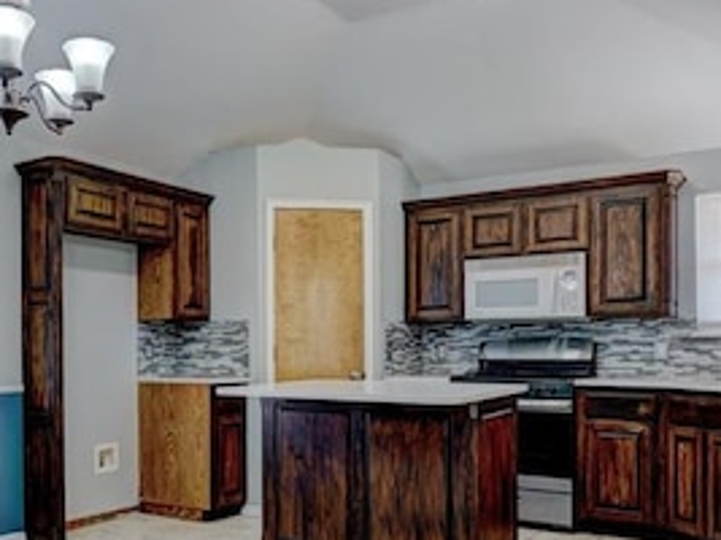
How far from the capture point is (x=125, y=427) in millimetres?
5237

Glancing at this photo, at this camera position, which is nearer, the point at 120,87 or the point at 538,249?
the point at 120,87

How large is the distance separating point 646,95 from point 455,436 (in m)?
2.67

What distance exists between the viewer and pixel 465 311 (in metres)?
5.63

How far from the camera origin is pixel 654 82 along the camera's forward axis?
196 inches

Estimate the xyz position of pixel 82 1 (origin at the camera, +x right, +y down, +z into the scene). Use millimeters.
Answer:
(-1365, -1296, 3864)

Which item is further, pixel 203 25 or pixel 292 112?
pixel 292 112

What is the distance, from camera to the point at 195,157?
5.63 metres

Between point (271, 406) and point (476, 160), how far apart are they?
2.73 meters

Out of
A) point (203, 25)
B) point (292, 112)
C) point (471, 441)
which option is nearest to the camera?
point (471, 441)

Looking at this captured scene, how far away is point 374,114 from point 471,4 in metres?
1.09

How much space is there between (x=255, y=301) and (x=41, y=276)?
4.94 feet

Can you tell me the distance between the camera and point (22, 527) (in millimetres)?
4303

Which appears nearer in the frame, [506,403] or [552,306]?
[506,403]

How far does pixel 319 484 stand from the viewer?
12.0 ft

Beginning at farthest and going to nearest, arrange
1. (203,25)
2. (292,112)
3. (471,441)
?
1. (292,112)
2. (203,25)
3. (471,441)

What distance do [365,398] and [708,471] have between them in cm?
207

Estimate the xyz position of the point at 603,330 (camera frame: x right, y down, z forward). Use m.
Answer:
(1.56, 0.43, 5.57)

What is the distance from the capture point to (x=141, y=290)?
18.0ft

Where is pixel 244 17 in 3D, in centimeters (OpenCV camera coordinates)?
(-66, -135, 446)

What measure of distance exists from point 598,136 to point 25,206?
357 cm

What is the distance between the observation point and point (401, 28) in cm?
485

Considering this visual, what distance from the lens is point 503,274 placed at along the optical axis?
18.2ft
